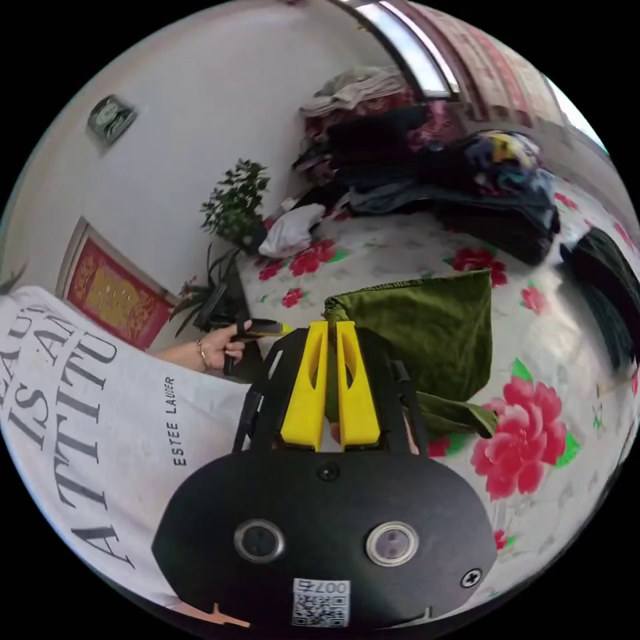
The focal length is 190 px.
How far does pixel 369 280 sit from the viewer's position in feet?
1.904

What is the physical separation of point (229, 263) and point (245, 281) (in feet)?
1.853

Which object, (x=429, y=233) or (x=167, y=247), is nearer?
(x=429, y=233)

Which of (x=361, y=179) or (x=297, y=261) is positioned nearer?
(x=361, y=179)

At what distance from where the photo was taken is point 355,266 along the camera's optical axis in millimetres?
643

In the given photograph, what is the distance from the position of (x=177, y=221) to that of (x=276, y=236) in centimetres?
90.4

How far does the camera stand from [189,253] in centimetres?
120.5

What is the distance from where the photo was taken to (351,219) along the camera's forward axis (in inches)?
32.87

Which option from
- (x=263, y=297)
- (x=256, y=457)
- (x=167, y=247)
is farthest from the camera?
(x=167, y=247)

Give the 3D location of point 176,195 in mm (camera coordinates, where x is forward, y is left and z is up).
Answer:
(893, 1018, 930)

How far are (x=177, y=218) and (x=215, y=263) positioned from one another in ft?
1.528

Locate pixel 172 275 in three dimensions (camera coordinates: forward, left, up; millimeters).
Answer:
(1234, 1222, 426)

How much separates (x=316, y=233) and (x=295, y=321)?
0.551m

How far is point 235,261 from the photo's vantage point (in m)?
1.353

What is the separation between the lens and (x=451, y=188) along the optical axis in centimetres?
38.8

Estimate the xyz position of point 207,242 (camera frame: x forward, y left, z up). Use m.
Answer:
(1.221, 0.882, 0.661)

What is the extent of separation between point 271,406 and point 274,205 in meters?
1.618

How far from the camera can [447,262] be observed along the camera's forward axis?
0.472 m

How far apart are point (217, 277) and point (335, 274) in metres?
1.165

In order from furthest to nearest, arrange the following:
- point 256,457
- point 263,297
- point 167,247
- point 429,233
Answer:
point 167,247 > point 263,297 > point 429,233 > point 256,457

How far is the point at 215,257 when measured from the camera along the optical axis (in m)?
1.316

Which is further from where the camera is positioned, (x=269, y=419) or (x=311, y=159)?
(x=311, y=159)

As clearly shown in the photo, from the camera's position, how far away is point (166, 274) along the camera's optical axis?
119.7cm
